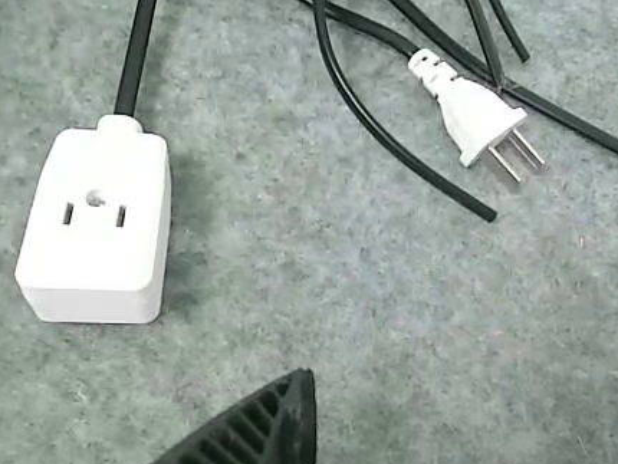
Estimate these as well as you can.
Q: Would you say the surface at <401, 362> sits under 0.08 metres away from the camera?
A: No
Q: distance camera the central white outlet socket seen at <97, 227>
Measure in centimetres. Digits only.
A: 16.0
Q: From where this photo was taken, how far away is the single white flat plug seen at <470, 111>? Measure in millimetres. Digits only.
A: 200
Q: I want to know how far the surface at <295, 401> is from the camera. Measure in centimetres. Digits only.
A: 11.6
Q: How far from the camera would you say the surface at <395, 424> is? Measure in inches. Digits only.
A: 6.5
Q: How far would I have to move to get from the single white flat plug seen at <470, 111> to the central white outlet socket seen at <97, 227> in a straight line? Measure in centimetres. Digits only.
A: 11.4
